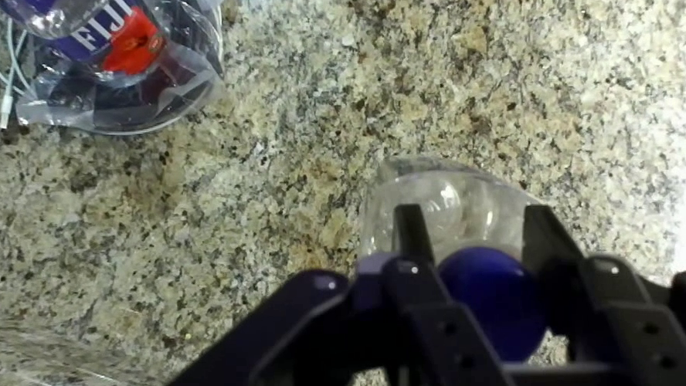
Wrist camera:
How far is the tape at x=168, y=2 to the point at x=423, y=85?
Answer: 20.0 centimeters
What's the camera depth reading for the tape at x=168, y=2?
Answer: 42.0 centimeters
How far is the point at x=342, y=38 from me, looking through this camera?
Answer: 44.9 centimeters
